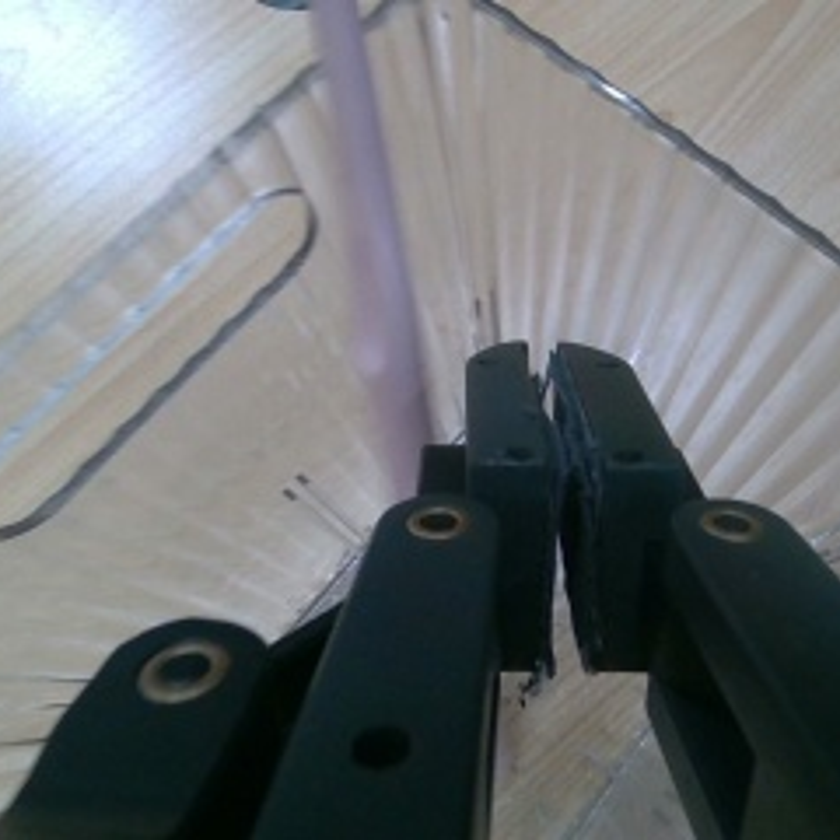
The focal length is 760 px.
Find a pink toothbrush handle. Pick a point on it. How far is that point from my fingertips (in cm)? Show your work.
Where the fingertips would meet: pixel (561, 433), depth: about 11.2 cm
Pink toothbrush handle: pixel (372, 229), depth: about 21.3 cm
Ahead = object depth - fingertip depth = 21.3 - 11.2 = 10.1 cm
Right of the fingertips: about -4.4 cm
Down from the fingertips: about -5.6 cm
Distance = sqrt(ahead^2 + right^2 + down^2) = sqrt(10.1^2 + (-4.4)^2 + (-5.6)^2) = 12.4 cm
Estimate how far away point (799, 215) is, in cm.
20.7
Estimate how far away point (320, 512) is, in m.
0.18
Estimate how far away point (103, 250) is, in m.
0.21
